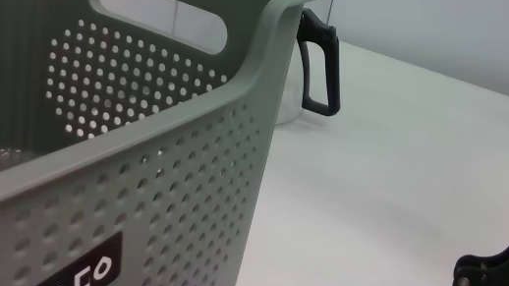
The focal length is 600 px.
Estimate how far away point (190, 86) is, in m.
0.39
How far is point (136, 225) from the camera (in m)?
0.23
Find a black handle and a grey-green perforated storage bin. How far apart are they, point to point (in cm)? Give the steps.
Black handle: pixel (312, 31), depth ≈ 57.7 cm
Grey-green perforated storage bin: pixel (144, 203), depth ≈ 23.0 cm
Offset in the image plane ≈ 10.4 cm
Depth offset = 57.7 - 23.0 = 34.7 cm
Distance = √(offset in the image plane² + depth offset²) = √(10.4² + 34.7²) = 36.2 cm
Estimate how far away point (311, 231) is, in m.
0.44
